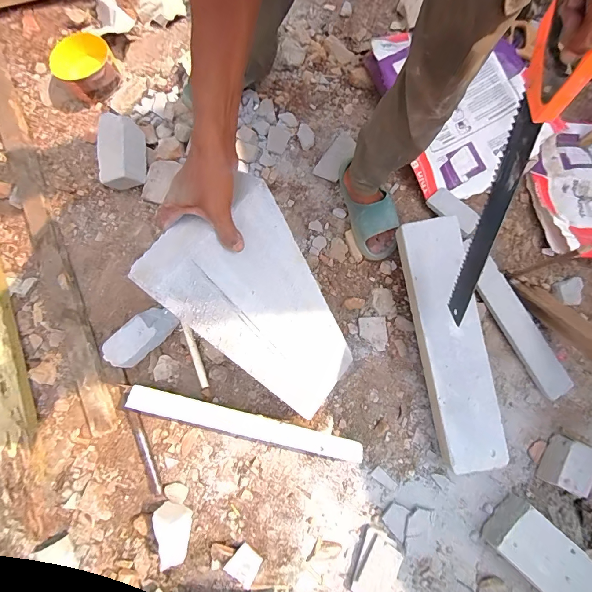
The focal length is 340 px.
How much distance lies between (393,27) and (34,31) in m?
1.150

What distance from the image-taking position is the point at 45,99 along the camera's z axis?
106.5cm

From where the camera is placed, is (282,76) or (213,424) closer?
(213,424)

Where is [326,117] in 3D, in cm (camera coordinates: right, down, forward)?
(9.2, -54.5, 105.1)

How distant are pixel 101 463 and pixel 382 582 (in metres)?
0.770

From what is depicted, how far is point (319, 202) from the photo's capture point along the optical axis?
0.996 metres

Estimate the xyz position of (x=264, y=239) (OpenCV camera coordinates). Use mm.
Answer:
(-44, -78, 479)

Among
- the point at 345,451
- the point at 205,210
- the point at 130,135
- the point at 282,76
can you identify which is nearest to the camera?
the point at 205,210

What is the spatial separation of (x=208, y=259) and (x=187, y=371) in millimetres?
608

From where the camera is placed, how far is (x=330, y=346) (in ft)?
2.553

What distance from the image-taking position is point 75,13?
110.7cm

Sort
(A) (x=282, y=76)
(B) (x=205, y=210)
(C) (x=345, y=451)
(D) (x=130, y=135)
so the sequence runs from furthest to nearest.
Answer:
(A) (x=282, y=76) > (D) (x=130, y=135) > (C) (x=345, y=451) > (B) (x=205, y=210)

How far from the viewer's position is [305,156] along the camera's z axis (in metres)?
1.025

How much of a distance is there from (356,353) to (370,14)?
1055mm

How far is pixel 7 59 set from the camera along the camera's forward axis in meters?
1.087

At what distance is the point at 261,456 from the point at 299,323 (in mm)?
462

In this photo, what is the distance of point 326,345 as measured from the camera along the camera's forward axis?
75.4 cm

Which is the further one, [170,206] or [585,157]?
[585,157]

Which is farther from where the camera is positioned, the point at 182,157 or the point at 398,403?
the point at 182,157

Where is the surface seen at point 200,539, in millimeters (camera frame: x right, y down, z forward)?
(-246, 625, 887)

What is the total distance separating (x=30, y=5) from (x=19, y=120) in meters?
0.445

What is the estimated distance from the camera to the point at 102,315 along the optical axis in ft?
3.227

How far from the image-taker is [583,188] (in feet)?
3.181
